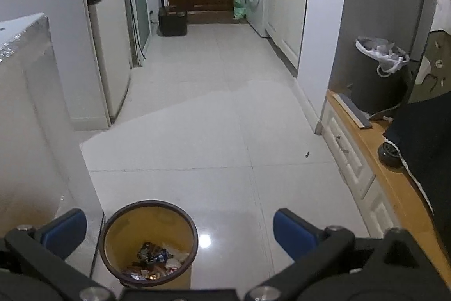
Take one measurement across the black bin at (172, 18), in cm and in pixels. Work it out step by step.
Physical span ≈ 25.6 cm
Edge pixels: (158, 21), (187, 21)
Apparent span = 187 − 158 = 29 px
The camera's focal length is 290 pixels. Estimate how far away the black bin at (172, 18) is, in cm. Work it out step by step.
Distance from the camera = focal length × physical span / apparent span = 290 × 25.6 / 29 = 256.0 cm
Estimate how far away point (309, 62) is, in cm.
141.5
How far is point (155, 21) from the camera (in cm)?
270.4
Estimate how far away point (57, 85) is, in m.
0.67
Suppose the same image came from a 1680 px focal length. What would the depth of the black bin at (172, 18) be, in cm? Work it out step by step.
Distance from the camera = focal length × physical span / apparent span = 1680 × 25.6 / 29 = 1483.0 cm
